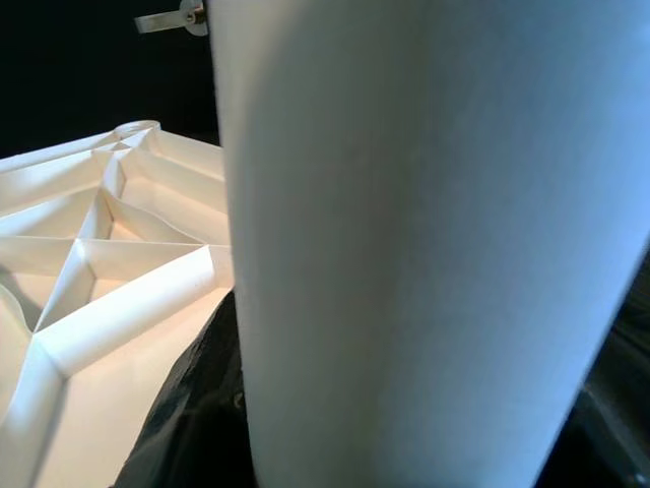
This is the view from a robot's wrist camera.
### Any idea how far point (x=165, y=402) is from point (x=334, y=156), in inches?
2 inches

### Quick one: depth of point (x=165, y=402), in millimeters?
62 millimeters

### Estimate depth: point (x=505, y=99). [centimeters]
4 centimeters

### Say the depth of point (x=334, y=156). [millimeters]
48 millimeters

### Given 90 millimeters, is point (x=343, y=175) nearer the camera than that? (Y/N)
Y

